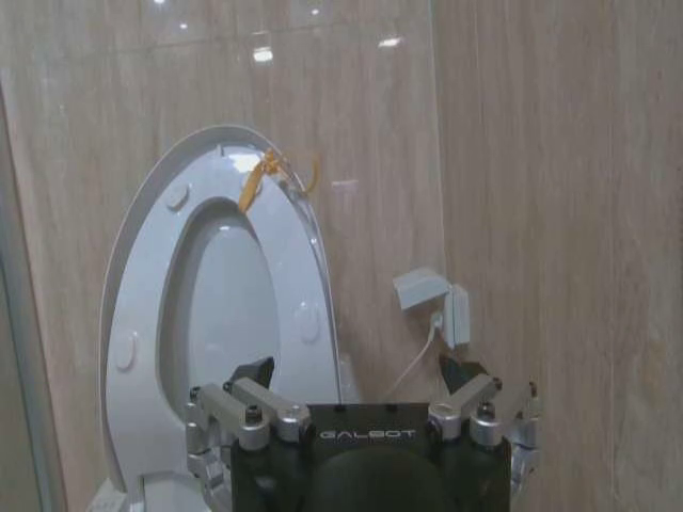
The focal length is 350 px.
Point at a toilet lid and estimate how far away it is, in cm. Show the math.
Pixel: (215, 288)
Edge pixels: (100, 318), (328, 288)
Apparent size = sqrt((328 - 100)^2 + (318 - 288)^2) = 230 px
Actual size ≈ 38.1 cm
Distance from the camera = focal length * actual size / apparent size = 350 * 38.1 / 230 = 58.0 cm
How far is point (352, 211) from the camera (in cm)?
88.4
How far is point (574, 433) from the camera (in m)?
0.472
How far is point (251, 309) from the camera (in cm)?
61.7
